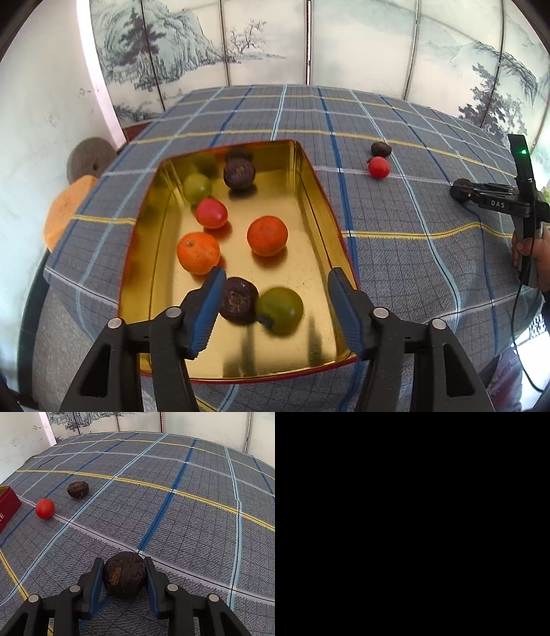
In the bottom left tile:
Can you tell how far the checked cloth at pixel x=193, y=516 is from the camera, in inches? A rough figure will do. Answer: about 6 in
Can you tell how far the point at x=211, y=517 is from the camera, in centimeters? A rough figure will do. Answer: about 16 cm
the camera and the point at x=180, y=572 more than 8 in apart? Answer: no
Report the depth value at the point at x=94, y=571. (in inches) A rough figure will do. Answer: about 4 in
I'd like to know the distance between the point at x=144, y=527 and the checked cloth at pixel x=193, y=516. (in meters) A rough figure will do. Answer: about 0.06 m
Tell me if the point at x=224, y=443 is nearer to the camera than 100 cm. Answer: yes
